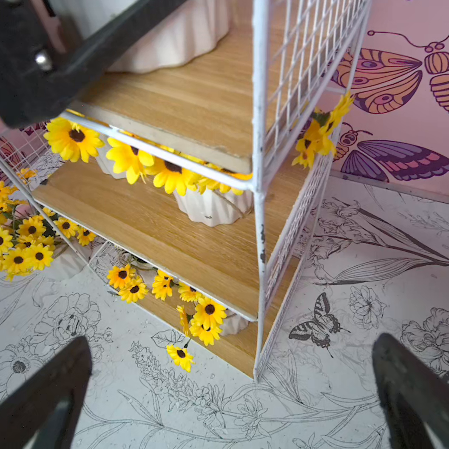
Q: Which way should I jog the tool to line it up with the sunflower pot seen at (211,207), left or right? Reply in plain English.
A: The sunflower pot seen at (211,207)? left.
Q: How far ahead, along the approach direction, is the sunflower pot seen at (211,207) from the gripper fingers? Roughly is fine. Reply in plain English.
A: The sunflower pot seen at (211,207) is 6 inches ahead.
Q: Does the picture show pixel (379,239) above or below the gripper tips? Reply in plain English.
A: In the picture, pixel (379,239) is above the gripper tips.
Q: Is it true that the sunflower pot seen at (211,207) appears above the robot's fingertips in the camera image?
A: Yes.
